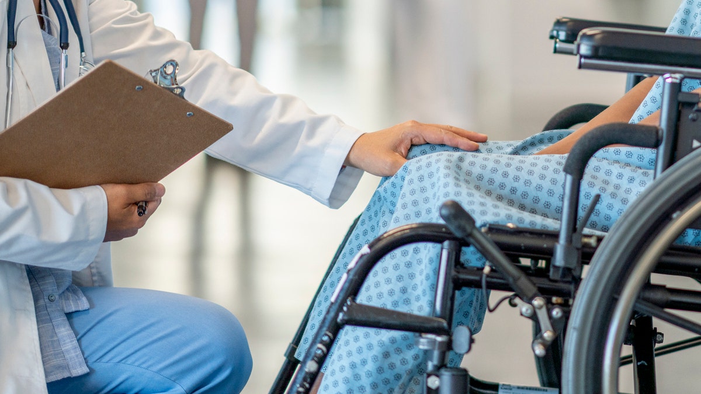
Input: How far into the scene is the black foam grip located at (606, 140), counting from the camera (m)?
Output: approx. 1.16 m
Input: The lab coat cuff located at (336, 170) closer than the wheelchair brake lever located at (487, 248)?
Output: no
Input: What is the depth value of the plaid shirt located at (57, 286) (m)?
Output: approx. 1.52 m
